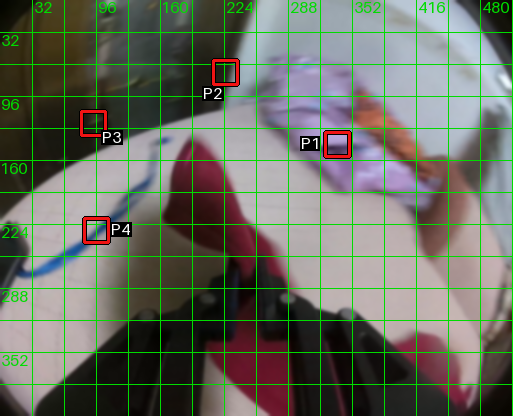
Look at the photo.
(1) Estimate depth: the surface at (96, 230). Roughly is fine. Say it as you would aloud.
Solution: One hundred thirty-seven millimetres.
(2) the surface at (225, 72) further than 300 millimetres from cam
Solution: Yes.
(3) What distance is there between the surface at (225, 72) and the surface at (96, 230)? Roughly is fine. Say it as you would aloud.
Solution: Seven hundred thirty-five millimetres.
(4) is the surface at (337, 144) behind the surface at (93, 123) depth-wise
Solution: No.
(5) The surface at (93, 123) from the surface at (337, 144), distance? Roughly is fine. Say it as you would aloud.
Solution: Six hundred ten millimetres.
